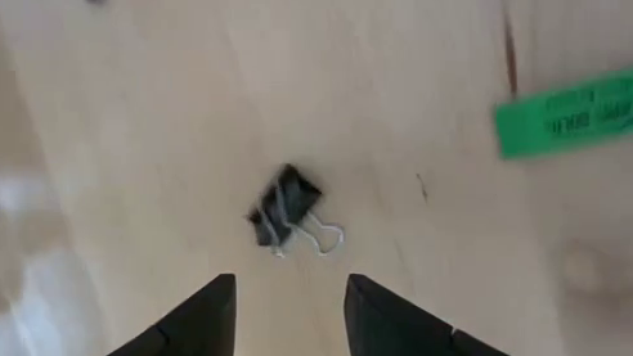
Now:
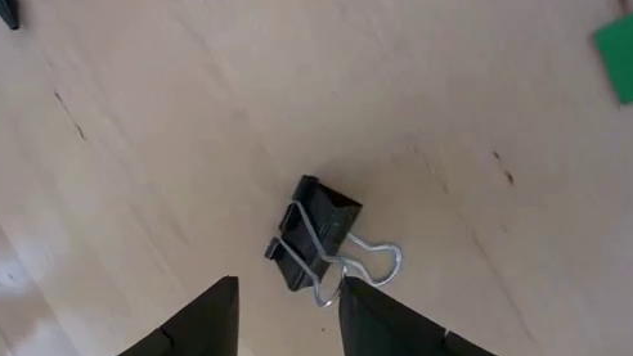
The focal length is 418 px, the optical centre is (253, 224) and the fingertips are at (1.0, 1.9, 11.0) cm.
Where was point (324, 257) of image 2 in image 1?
[288, 225]
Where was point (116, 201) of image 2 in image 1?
[140, 152]
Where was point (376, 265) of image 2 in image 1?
[324, 239]
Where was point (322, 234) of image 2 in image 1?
[289, 208]
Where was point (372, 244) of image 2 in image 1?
[324, 224]
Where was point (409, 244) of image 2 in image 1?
[351, 229]
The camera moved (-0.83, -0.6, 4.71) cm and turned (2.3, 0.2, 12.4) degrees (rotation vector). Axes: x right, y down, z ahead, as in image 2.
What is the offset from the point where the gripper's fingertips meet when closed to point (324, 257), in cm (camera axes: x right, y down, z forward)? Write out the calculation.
Same point in image 1: (288, 225)
Lens distortion: small
Corrected for the turn = (288, 225) rotated by (-2.3, -0.2, -12.4) degrees = (288, 234)
Shift in x = 288 − 324 = -36 px
Pixels from centre = 288 − 253 = 35 px
Depth = (focal length × move right − pixels from centre × move ahead) ÷ shift = (418 × (-0.83) − 35 × 4.71) ÷ (-36) = (-346.94 − 164.85) ÷ (-36) = -511.79 ÷ (-36) = 14.2 cm
Right of the camera = (x − centre x) × depth ÷ focal length = (324 − 253) × 14.2 ÷ 418 = 2.4 cm
Down from the camera = (y − centre y) × depth ÷ focal length = (257 − 224) × 14.2 ÷ 418 = 1.1 cm
Offset = (right, down, depth) − fingertips = (2.4, 1.1, 14.2) − (1.0, 1.9, 11.0) = (1.4, -0.8, 3.2) cm
Is that point where the fingertips would close? no
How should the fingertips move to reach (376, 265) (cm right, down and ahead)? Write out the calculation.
Same point in image 1: (324, 239)
Lens distortion: small
Corrected for the turn = (324, 239) rotated by (-2.3, -0.2, -12.4) degrees = (326, 240)
Shift in x = 326 − 376 = -50 px
Pixels from centre = 326 − 253 = 73 px
Depth = (focal length × move right − pixels from centre × move ahead) ÷ shift = (418 × (-0.83) − 73 × 4.71) ÷ (-50) = (-346.94 − 343.83) ÷ (-50) = -690.77 ÷ (-50) = 13.8 cm
Right of the camera = (x − centre x) × depth ÷ focal length = (376 − 253) × 13.8 ÷ 418 = 4.1 cm
Down from the camera = (y − centre y) × depth ÷ focal length = (265 − 224) × 13.8 ÷ 418 = 1.4 cm
Offset = (right, down, depth) − fingertips = (4.1, 1.4, 13.8) − (1.0, 1.9, 11.0) = (3.1, -0.5, 2.8) cm
Is that point where the fingertips would close? no
